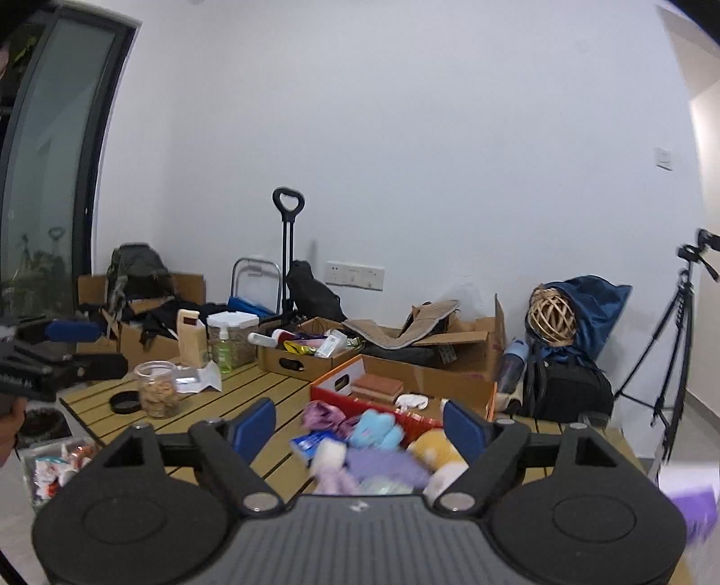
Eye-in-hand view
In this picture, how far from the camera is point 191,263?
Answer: approx. 1.67 m
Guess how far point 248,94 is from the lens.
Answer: approx. 1.37 m
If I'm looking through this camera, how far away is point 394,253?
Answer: approx. 1.29 m
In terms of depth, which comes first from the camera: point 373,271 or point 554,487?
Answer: point 554,487
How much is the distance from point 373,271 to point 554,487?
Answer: approx. 1.31 m
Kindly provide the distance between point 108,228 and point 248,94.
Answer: approx. 1.10 m
